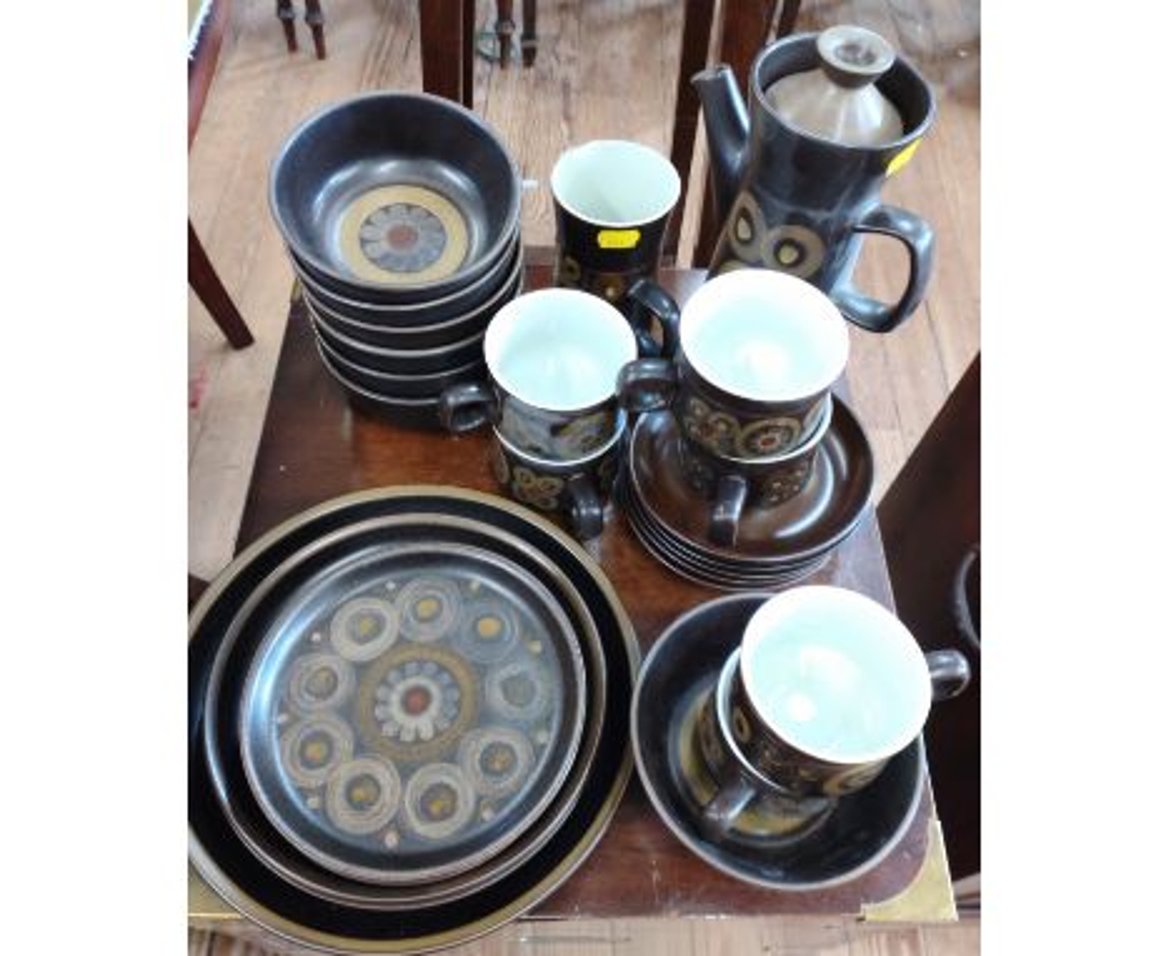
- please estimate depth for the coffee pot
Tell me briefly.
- I'd estimate 31.3 inches.
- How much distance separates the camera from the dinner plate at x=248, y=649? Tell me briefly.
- The camera is 31.8 inches from the dinner plate at x=248, y=649.
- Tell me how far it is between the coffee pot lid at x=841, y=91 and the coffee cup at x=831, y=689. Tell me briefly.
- roughly 13.2 inches
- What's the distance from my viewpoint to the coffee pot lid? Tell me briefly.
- 32.0 inches from the camera.
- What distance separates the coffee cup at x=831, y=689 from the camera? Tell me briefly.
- 31.5 inches, roughly.
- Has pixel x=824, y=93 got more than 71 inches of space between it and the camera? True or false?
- false
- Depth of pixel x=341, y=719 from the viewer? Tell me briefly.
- About 31.9 inches from the camera.
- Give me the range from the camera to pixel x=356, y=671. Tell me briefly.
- Somewhere near 32.4 inches.
